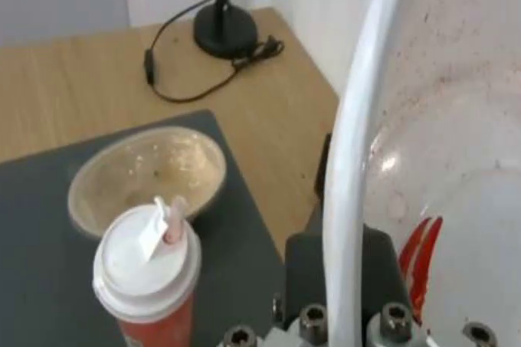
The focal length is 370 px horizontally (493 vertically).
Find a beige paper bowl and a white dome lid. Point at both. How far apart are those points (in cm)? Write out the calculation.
Beige paper bowl: at (148, 171), depth ≈ 57.5 cm
White dome lid: at (148, 287), depth ≈ 31.0 cm
Gap across the image ≈ 14.7 cm
Depth gap = 57.5 − 31.0 = 26.5 cm
Straight-line distance = √(gap across the image² + depth gap²) = √(14.7² + 26.5²) = 30.3 cm
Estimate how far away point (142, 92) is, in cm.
71.7
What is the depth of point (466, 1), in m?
0.154
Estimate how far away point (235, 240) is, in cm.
59.0
